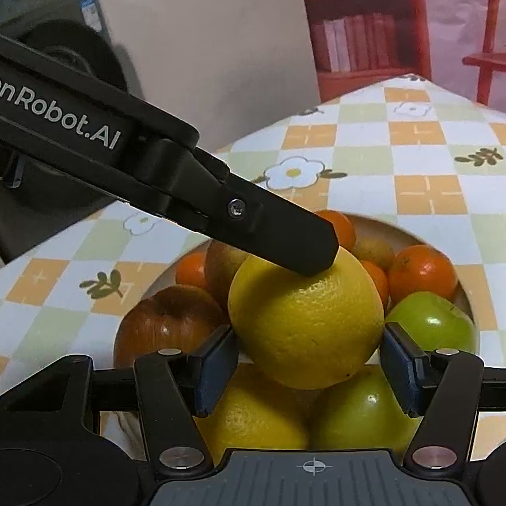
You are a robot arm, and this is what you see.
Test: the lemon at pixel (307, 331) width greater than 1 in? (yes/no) yes
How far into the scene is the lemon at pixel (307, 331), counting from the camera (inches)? around 4.8 in
